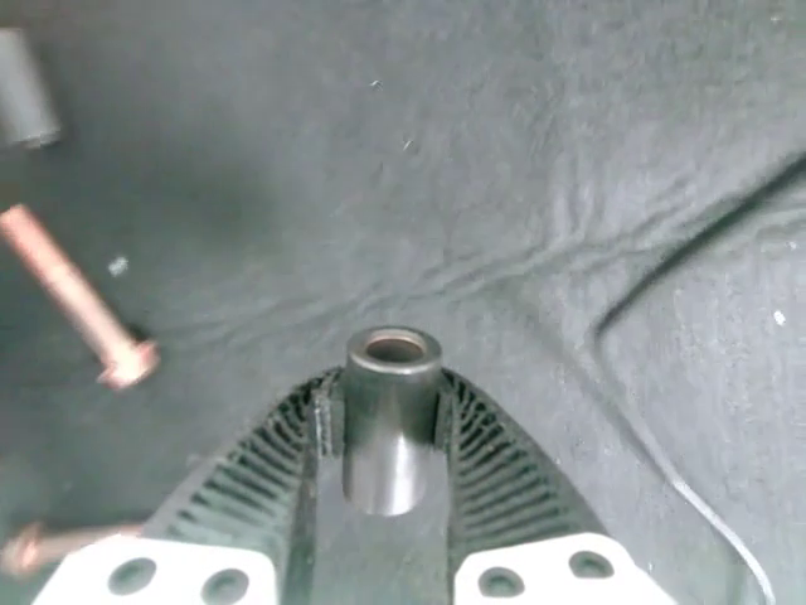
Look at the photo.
> Tell me the actual length of the dark cylindrical metal sleeve seen at [393, 371]. (Unit: millimetres) Answer in JSON.
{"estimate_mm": 41}
> Estimate the distance between the camera and the dark cylindrical metal sleeve seen at [393, 371]. (Unit: millimetres) Answer in JSON.
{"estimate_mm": 111}
> How wide is the dark cylindrical metal sleeve seen at [393, 371], for grasping purposes, in millimetres? Answer in JSON.
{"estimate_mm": 19}
